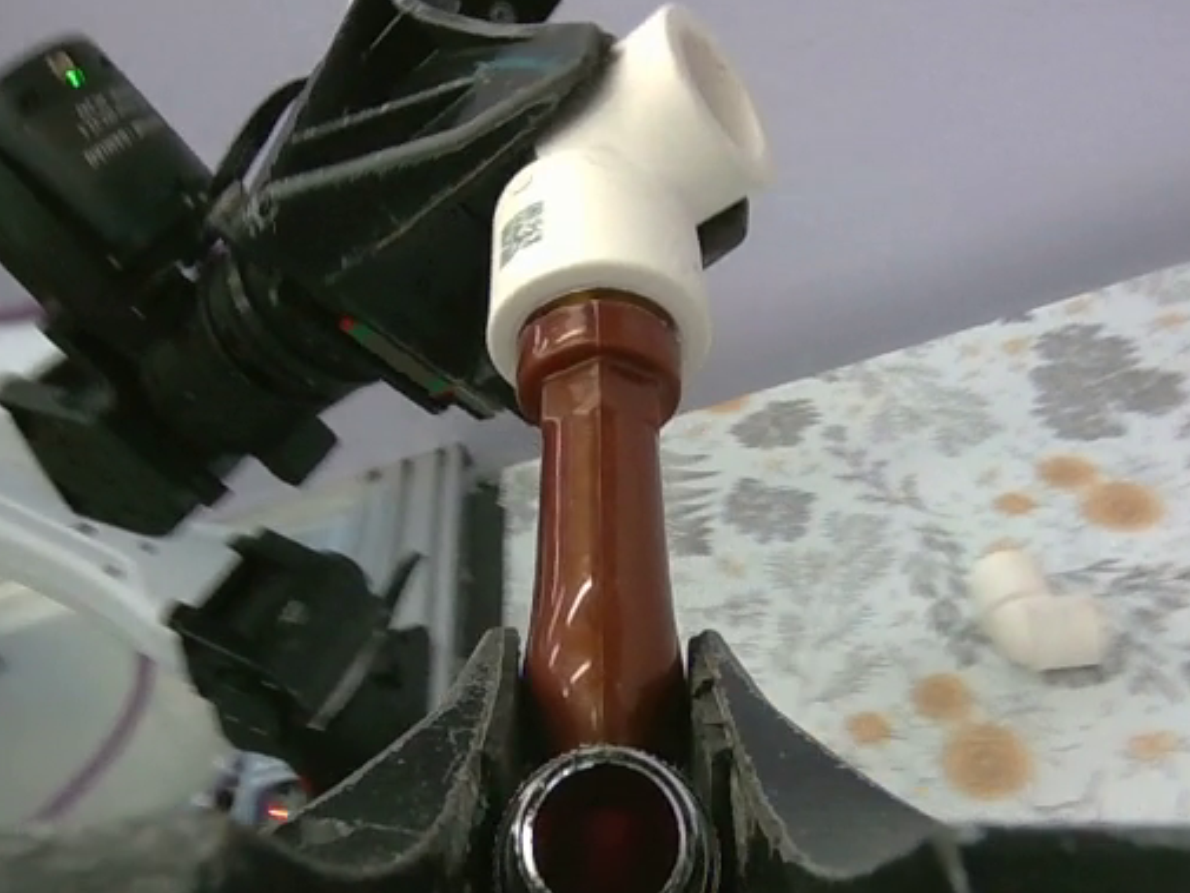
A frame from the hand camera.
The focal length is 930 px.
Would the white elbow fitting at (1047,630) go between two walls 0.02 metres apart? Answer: No
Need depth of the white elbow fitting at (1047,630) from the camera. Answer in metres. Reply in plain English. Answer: Looking through the camera, the white elbow fitting at (1047,630) is about 0.418 metres away.
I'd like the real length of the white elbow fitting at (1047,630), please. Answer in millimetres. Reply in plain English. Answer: From one end to the other, the white elbow fitting at (1047,630) is roughly 69 millimetres.
